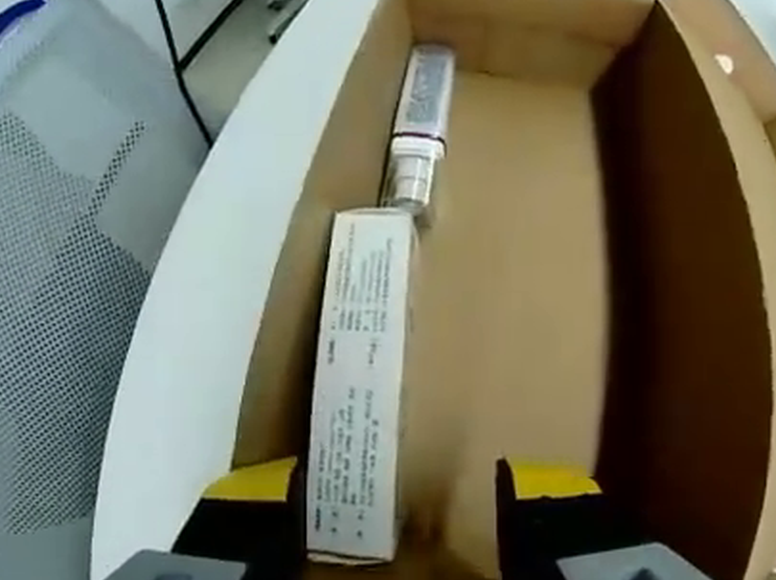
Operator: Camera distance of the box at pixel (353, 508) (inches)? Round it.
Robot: 4in
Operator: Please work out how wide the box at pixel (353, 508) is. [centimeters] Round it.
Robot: 3cm
